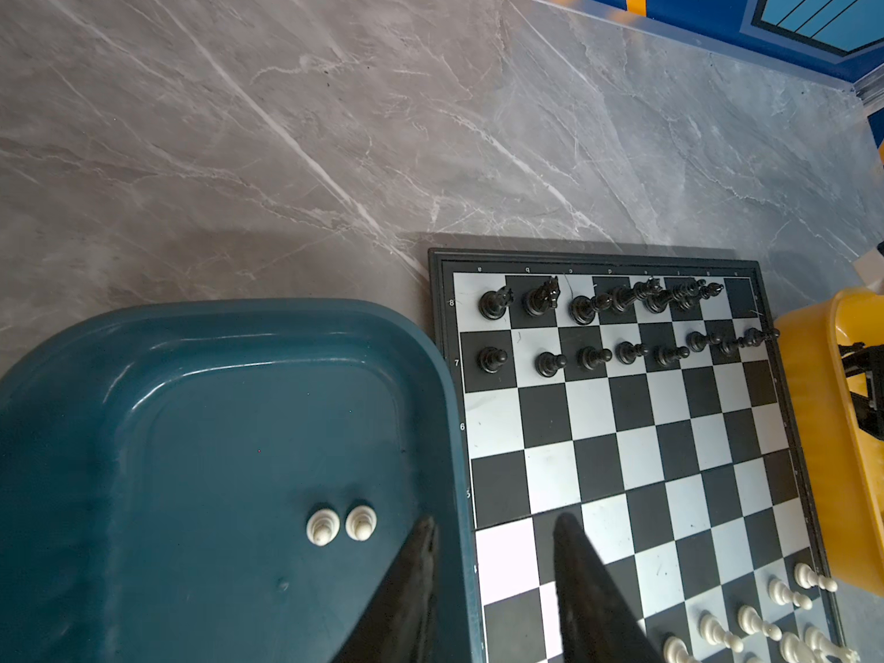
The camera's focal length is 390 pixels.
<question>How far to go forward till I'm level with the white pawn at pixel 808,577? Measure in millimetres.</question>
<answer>~119 millimetres</answer>
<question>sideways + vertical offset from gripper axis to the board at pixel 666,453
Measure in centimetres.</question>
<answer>right 12.6 centimetres / down 12.3 centimetres</answer>
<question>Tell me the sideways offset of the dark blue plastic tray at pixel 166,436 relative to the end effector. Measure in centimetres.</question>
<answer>left 16.1 centimetres</answer>
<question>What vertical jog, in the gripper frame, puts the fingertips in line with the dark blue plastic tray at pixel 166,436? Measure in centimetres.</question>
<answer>down 4.7 centimetres</answer>
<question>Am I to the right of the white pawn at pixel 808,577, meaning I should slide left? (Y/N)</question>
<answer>N</answer>
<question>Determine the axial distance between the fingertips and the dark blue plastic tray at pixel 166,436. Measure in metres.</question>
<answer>~0.087 metres</answer>
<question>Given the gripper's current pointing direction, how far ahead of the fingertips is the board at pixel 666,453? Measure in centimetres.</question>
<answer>~14.8 centimetres</answer>
